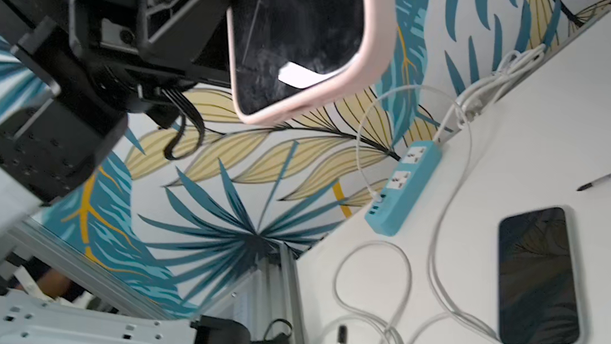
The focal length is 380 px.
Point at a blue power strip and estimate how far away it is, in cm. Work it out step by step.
Pixel: (398, 196)
Opposite edges: (376, 232), (432, 142)
Size in the image = √((432 − 376)² + (232 − 142)²) = 106 px
True size ≈ 16.4 cm
Depth = focal length × true size / size in the image = 380 × 16.4 / 106 = 58.8 cm
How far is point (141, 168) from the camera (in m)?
0.632
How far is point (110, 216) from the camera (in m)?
0.663
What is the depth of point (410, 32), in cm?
61.2
